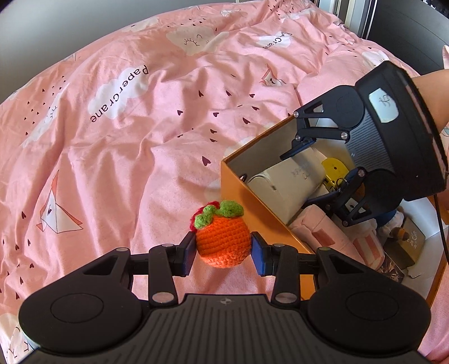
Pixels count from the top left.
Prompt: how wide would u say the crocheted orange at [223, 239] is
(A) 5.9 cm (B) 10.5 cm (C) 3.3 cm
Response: C

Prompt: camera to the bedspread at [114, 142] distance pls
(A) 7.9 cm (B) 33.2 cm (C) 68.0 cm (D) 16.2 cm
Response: B

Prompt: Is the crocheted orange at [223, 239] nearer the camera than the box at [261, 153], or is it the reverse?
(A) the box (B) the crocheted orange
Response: B

